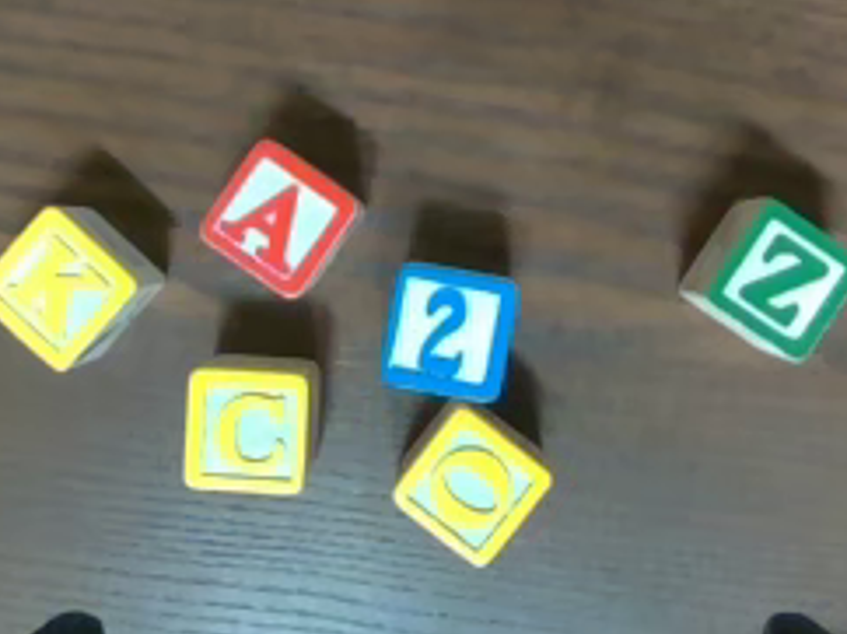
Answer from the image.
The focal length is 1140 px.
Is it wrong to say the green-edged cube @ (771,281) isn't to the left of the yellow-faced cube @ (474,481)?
no

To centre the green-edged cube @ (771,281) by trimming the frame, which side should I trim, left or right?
left

